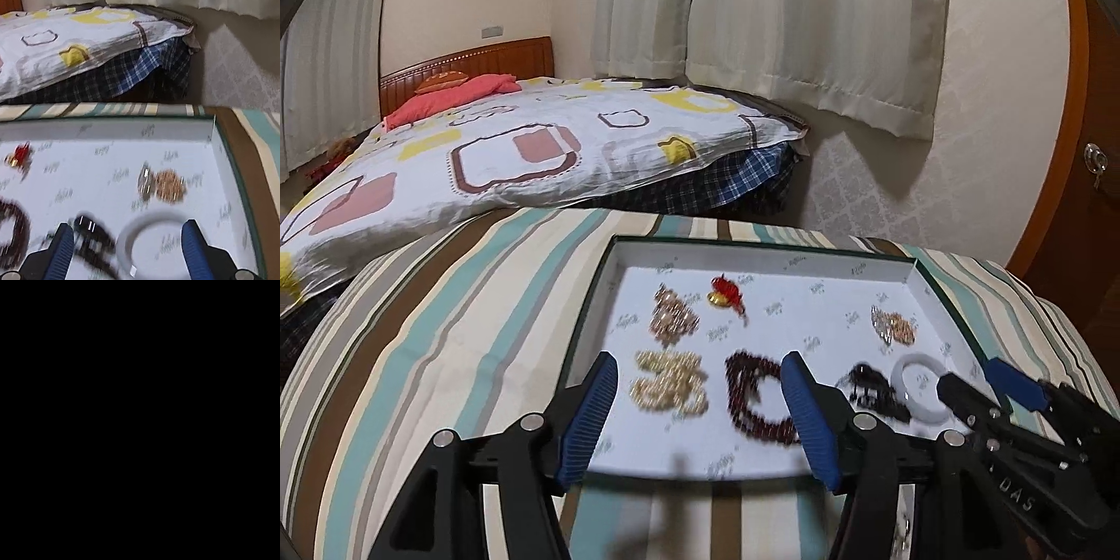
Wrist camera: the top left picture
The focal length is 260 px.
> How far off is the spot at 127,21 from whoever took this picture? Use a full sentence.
The spot at 127,21 lies at roughly 82.5 cm from the camera.
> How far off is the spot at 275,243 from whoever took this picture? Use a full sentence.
The spot at 275,243 lies at roughly 17.5 cm from the camera.
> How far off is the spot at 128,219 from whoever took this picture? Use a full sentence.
The spot at 128,219 lies at roughly 20.5 cm from the camera.
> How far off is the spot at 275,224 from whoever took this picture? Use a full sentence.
The spot at 275,224 lies at roughly 19.1 cm from the camera.
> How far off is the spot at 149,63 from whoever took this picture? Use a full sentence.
The spot at 149,63 lies at roughly 76.1 cm from the camera.
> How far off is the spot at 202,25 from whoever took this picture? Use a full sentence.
The spot at 202,25 lies at roughly 84.9 cm from the camera.
